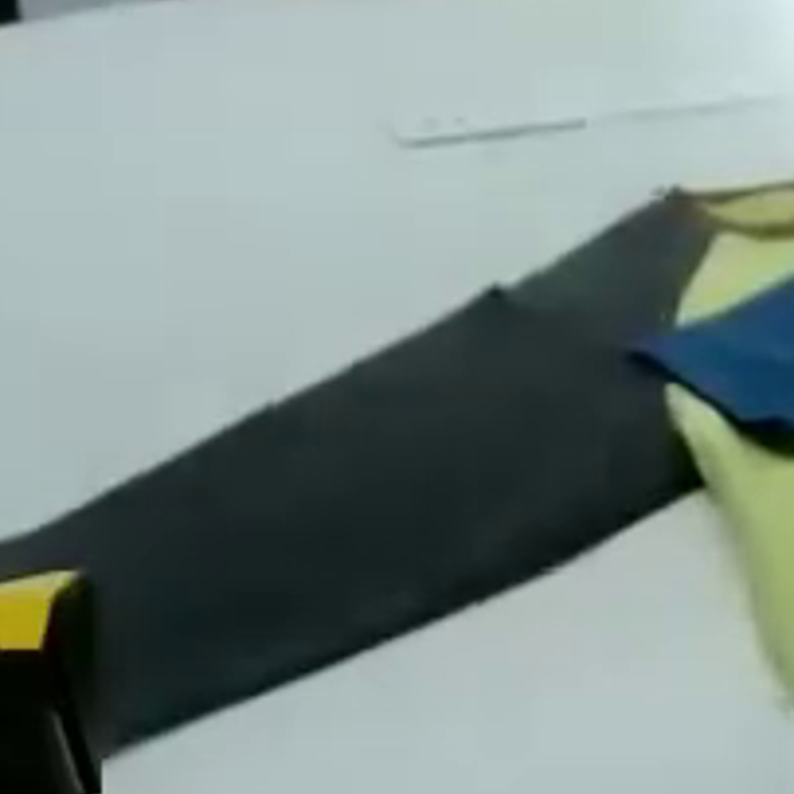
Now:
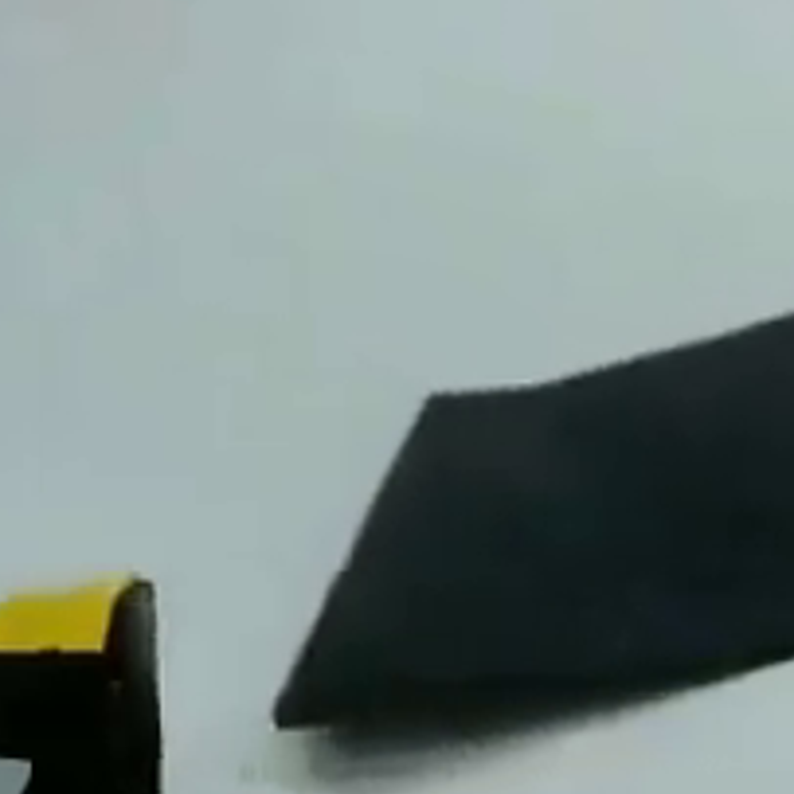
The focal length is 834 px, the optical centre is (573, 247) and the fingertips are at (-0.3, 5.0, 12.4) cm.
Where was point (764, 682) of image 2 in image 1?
[216, 744]
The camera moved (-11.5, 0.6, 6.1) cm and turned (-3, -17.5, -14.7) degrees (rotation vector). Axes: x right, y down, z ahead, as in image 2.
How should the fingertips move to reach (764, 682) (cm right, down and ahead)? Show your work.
Same point in image 1: (216, 744)
Lens distortion: too large to triangulate
Depth by eye ≈ 16.7 cm
Right of the camera ≈ 4.3 cm
Down from the camera ≈ 9.9 cm
Offset = (right, down, depth) - fingertips = (4.3, 9.9, 16.7) - (-0.3, 5.0, 12.4) = (4.6, 4.9, 4.3) cm
Between the fingers? no
